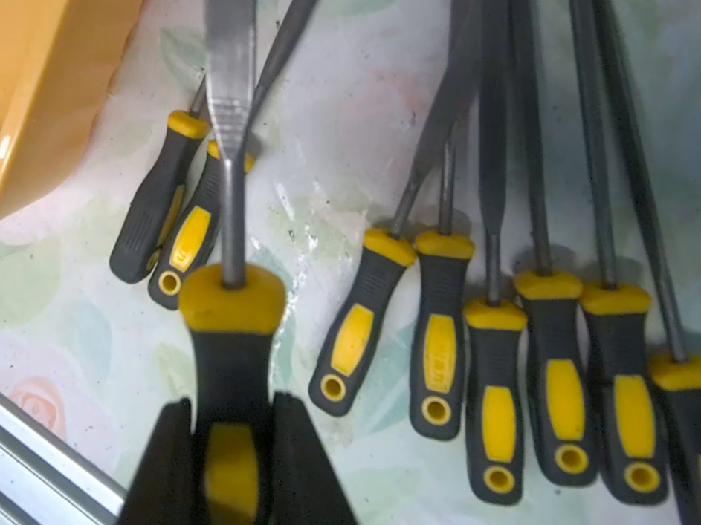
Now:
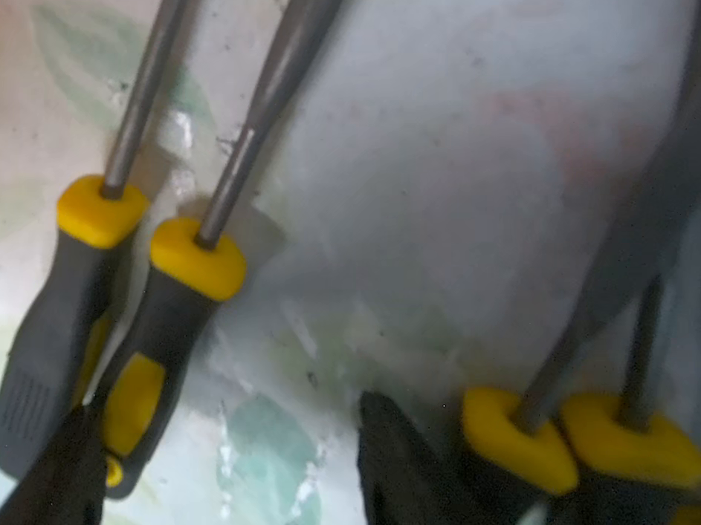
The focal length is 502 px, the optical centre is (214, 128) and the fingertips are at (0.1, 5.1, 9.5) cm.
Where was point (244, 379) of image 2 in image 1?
[253, 237]
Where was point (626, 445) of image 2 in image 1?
[438, 240]
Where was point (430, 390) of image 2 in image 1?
[353, 235]
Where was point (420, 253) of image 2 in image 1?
[345, 154]
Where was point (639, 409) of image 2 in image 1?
[450, 230]
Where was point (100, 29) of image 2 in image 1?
[193, 41]
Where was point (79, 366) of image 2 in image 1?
[167, 213]
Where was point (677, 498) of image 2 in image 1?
[462, 266]
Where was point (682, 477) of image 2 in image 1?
[463, 253]
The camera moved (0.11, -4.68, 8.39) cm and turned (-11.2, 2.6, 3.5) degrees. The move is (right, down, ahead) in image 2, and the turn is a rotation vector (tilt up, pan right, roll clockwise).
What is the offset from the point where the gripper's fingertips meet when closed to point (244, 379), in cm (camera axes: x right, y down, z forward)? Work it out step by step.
Same point in image 1: (253, 237)
Lens distortion: small
Corrected for the turn = (253, 237) rotated by (11.2, -2.6, -3.5) degrees = (233, 135)
Shift in y = 135 - 379 = -244 px
Pixels from centre = 135 - 128 = 7 px
Depth = (focal length · move down - pixels from centre · move ahead) / shift = (502 · (-4.68) - 7 · 8.39) / (-244) = (-2349.36 - 58.73) / (-244) = -2408.09 / (-244) = 9.9 cm
Right of the camera ≈ 0.6 cm
Down from the camera ≈ 4.6 cm
From the fingertips = (right, down, depth) - fingertips = (0.6, 4.6, 9.9) - (0.1, 5.1, 9.5) = (0.5, -0.5, 0.4) cm
Between the fingers? maybe
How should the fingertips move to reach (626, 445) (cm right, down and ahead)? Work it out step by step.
Same point in image 1: (438, 240)
Lens distortion: small
Corrected for the turn = (438, 240) rotated by (11.2, -2.6, -3.5) degrees = (410, 126)
Shift in y = 126 - 445 = -319 px
Pixels from centre = 126 - 128 = -2 px
Depth = (focal length · move down - pixels from centre · move ahead) / shift = (502 · (-4.68) - (-2) · 8.39) / (-319) = (-2349.36 - (-16.78)) / (-319) = -2332.58 / (-319) = 7.3 cm
Right of the camera ≈ 6.0 cm
Down from the camera ≈ 4.3 cm
From the fingertips = (right, down, depth) - fingertips = (6.0, 4.3, 7.3) - (0.1, 5.1, 9.5) = (5.9, -0.8, -2.2) cm
Between the fingers? no
